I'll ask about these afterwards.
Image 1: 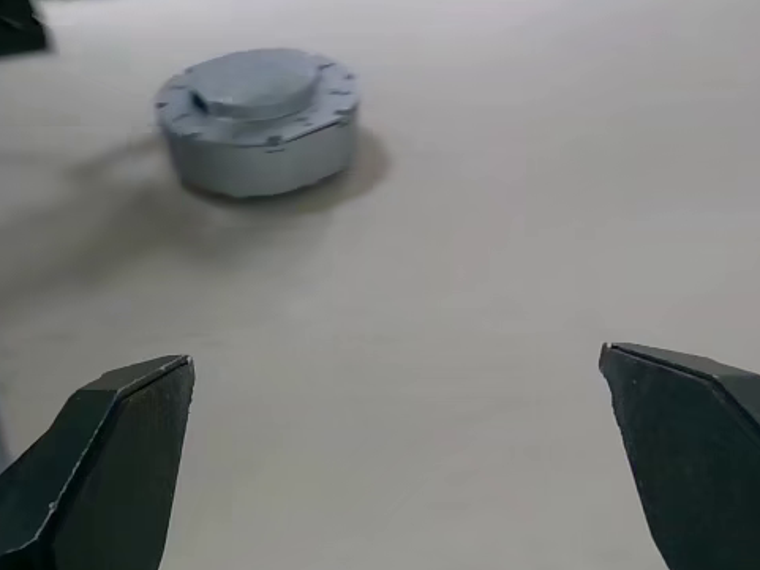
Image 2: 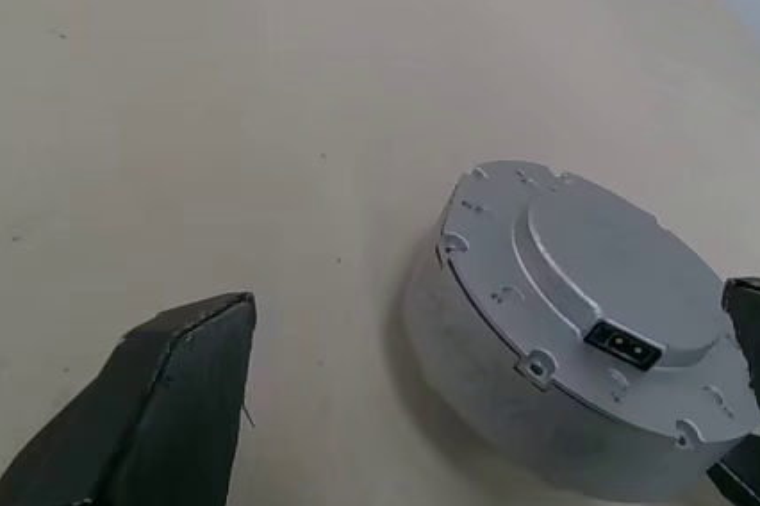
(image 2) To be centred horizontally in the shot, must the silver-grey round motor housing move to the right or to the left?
Left
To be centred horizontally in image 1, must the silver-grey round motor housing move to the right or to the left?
Right
